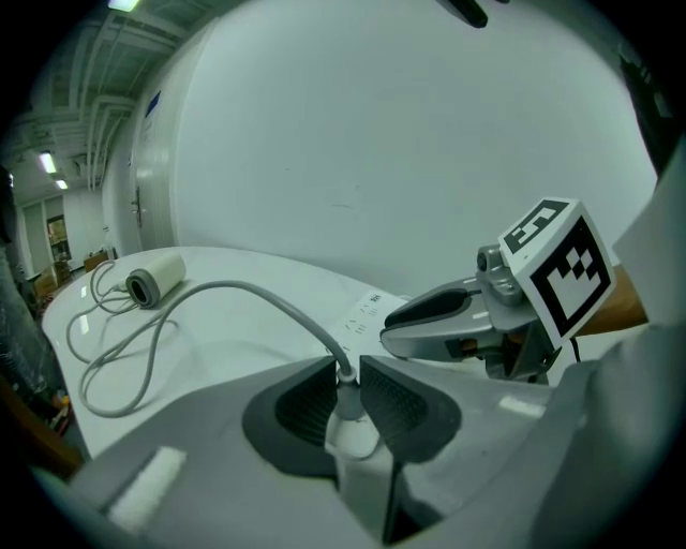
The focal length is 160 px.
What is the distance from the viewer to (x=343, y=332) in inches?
7.13

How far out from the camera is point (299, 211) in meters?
0.405

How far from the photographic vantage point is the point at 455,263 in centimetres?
35.8

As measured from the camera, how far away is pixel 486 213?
0.299 meters

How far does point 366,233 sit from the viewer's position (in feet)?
1.267

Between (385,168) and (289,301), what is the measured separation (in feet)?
1.136

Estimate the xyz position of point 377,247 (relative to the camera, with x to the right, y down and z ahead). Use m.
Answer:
(0.080, -0.071, 0.391)

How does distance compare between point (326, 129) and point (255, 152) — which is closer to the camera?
point (326, 129)

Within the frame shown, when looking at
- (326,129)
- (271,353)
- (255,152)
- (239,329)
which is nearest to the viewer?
(271,353)

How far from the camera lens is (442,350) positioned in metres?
0.111

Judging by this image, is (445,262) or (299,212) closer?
(445,262)

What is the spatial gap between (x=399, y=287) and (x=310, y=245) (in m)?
0.265

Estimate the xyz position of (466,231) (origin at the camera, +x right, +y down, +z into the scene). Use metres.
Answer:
(0.288, -0.106, 0.326)

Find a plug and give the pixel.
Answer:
[348,412]

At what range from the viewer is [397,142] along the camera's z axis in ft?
0.965

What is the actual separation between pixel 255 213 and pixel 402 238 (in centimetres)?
42.5

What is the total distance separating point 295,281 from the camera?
334 mm

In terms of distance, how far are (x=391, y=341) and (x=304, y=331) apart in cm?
11.7
